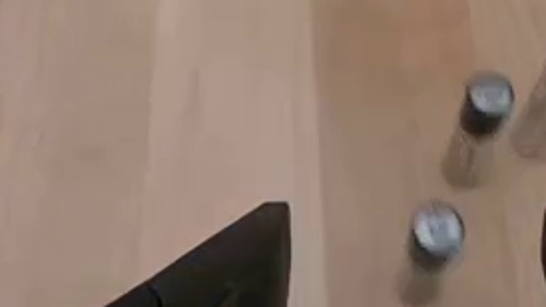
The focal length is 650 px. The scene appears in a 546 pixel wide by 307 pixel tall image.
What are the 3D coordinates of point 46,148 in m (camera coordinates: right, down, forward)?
(-0.060, -0.002, 0.187)

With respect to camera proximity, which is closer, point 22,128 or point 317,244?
point 317,244

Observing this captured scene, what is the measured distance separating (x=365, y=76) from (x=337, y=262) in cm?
5.5

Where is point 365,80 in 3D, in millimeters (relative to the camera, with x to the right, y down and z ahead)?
(27, -21, 185)

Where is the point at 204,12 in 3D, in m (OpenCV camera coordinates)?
(-0.020, -0.043, 0.200)

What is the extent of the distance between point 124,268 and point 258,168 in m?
0.042

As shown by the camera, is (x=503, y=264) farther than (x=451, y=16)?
No

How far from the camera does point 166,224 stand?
0.571 ft

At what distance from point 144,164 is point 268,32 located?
53 mm

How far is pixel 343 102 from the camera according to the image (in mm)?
183

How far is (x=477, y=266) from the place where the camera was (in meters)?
0.160

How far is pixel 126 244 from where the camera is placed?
17.3 cm

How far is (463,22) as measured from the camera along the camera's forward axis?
190mm

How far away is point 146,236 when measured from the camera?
17.3 cm

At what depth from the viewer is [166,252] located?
17.1 centimetres

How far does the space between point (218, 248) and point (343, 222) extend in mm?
86

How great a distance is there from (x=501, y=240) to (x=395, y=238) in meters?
0.027

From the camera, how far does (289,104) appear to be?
0.184 m

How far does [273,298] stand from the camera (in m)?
0.091

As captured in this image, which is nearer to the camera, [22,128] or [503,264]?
[503,264]

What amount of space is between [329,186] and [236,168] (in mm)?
26
